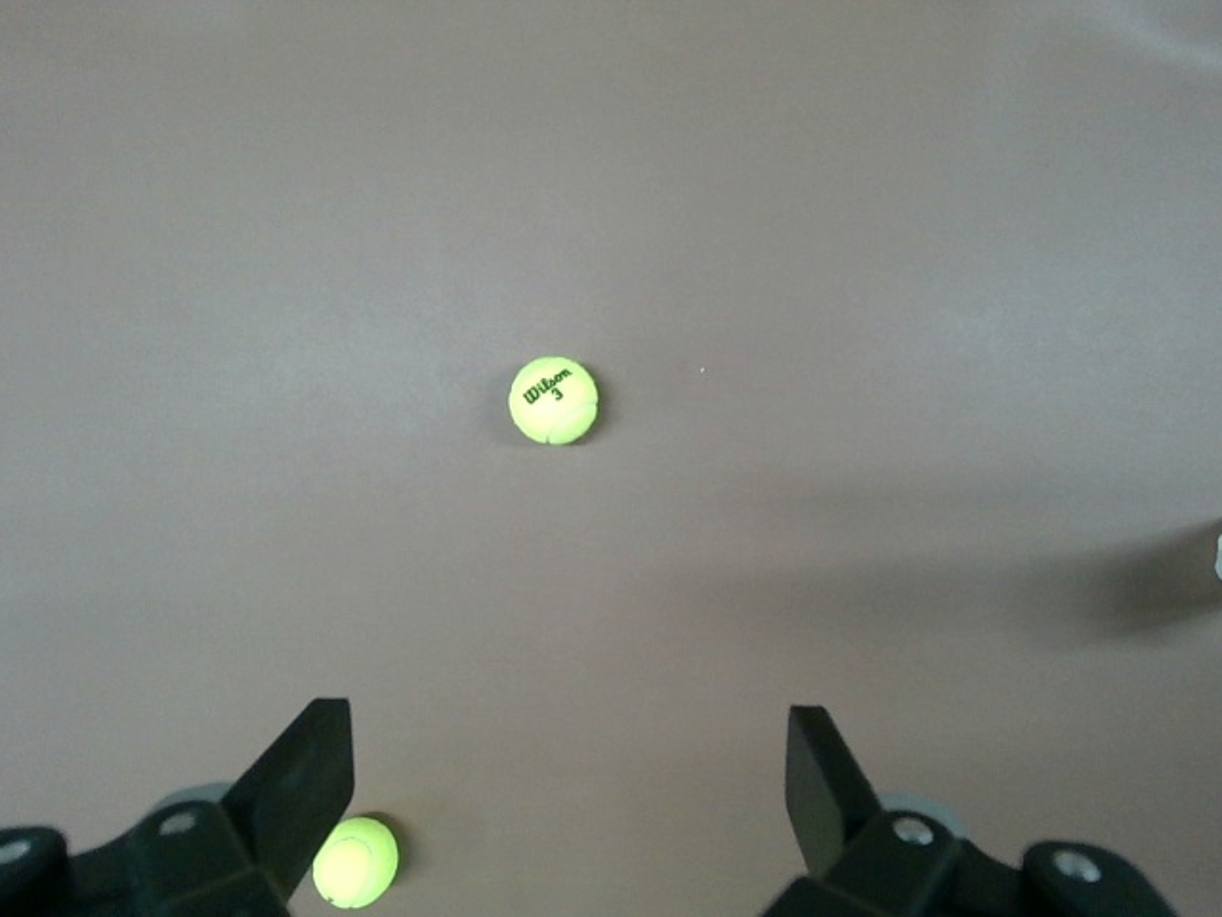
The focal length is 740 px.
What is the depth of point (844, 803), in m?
0.115
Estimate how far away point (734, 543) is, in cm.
62.5
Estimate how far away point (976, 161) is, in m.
0.598
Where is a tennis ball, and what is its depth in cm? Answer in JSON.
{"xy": [554, 392], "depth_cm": 55.7}
